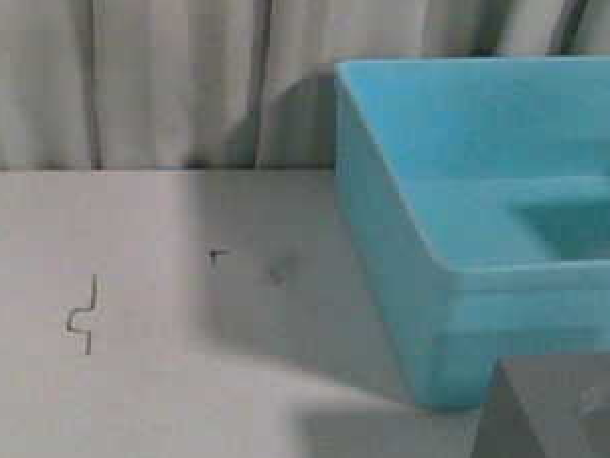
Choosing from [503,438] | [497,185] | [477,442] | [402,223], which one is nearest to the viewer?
[503,438]

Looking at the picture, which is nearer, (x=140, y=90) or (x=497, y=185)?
(x=140, y=90)

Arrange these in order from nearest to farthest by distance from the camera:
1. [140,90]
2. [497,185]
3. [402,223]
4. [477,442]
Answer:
[477,442], [402,223], [140,90], [497,185]

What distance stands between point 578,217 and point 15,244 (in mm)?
399

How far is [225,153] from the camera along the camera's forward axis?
2.040ft

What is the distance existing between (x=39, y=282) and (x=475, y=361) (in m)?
0.270

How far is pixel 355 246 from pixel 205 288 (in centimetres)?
11.0

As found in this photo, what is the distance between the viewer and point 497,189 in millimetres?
627

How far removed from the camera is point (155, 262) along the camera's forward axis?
1.737 ft

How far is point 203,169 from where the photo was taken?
62.7 centimetres

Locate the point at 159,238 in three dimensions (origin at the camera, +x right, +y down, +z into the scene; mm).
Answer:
(-101, 6, 552)

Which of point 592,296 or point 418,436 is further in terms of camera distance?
point 418,436

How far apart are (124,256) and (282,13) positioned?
0.195 meters

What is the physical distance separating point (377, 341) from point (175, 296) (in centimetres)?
12.7

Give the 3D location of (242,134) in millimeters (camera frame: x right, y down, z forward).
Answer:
(-48, -72, 612)

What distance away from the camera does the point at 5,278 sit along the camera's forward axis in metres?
0.506

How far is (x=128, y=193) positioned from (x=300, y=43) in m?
0.168

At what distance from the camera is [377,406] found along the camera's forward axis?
0.445 metres

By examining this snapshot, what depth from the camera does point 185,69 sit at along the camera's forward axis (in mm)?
566

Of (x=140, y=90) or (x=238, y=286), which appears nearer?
(x=238, y=286)

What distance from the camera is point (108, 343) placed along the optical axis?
46.9 cm

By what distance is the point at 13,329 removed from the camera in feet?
1.549

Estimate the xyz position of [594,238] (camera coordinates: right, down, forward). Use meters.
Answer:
(0.200, 0.005, 0.586)
